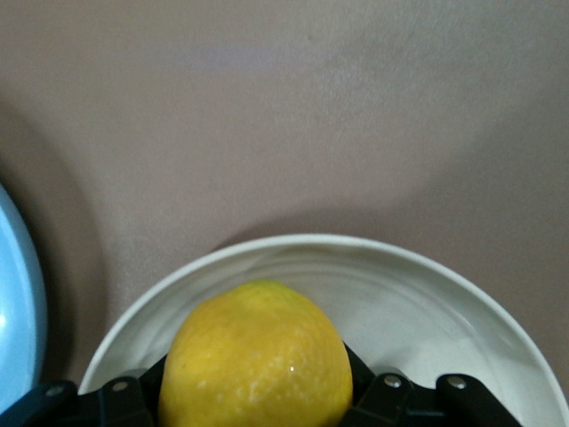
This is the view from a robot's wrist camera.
Question: Taking depth into account, what's the distance between the point at (396, 115) and the point at (549, 280)? Answer in a sentence.
Answer: Measured point to point, the point at (396, 115) and the point at (549, 280) are 92mm apart.

Question: Taking depth into account, what's the distance between the lemon at (258, 357) and the point at (351, 388)? Answer in a sentence.
Answer: Measured point to point, the lemon at (258, 357) and the point at (351, 388) are 35mm apart.

Question: Taking depth into account, what's the distance between the point at (527, 205) and the point at (2, 115)? Answer in a sentence.
Answer: Measured point to point, the point at (527, 205) and the point at (2, 115) are 221mm apart.

Question: Taking depth into account, what's the distance between the point at (544, 364) and the point at (59, 169)? Answer in a sentence.
Answer: Measured point to point, the point at (544, 364) and the point at (59, 169) are 204mm apart.

Question: 61mm: is the lemon at (258, 357) farther than that from the camera? (Y/N)
Answer: Y.

Question: In terms of depth, which comes first from the camera: the point at (351, 388) or the point at (59, 169)? Answer in a sentence.
Answer: Measured from the camera, the closer of the point at (351, 388) and the point at (59, 169) is the point at (351, 388).

